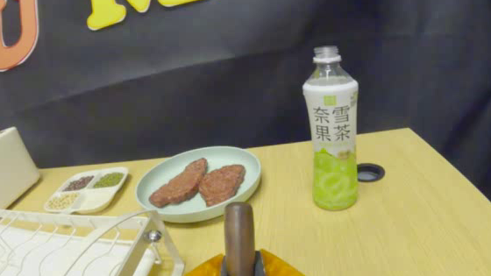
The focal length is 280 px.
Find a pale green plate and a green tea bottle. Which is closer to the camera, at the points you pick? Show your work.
Pale green plate: at (200, 183), depth ~ 42.8 cm
Green tea bottle: at (333, 130), depth ~ 29.5 cm
Compare the depths: 29.5 < 42.8
Closer to the camera: green tea bottle
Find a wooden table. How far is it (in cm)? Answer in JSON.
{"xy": [429, 252], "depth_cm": 23.0}
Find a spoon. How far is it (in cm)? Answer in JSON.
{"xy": [238, 247], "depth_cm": 12.4}
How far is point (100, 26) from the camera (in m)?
0.558
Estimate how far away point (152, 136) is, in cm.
66.8
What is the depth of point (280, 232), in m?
0.325
